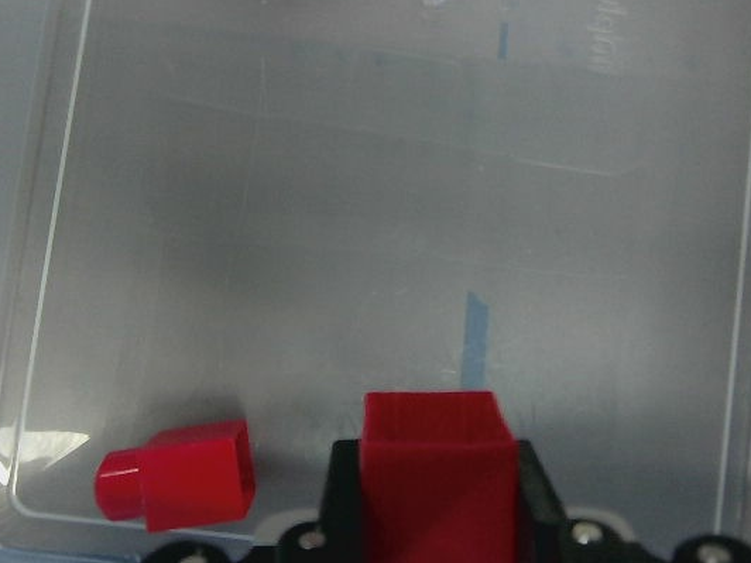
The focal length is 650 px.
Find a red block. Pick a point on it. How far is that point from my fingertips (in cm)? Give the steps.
Where the fingertips would meet: pixel (438, 472), depth ~ 16.0 cm
Red block: pixel (438, 457), depth ~ 13.3 cm
Forward = object depth - fingertip depth = 13.3 - 16.0 = -2.7 cm
Right of the fingertips ~ -0.2 cm
Down from the fingertips ~ -1.3 cm
Straight-line distance = sqrt(forward**2 + right**2 + down**2) = sqrt((-2.7)**2 + (-0.2)**2 + (-1.3)**2) = 3.0 cm
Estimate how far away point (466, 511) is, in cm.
13.4
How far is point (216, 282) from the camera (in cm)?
28.6
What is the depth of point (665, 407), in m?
0.296
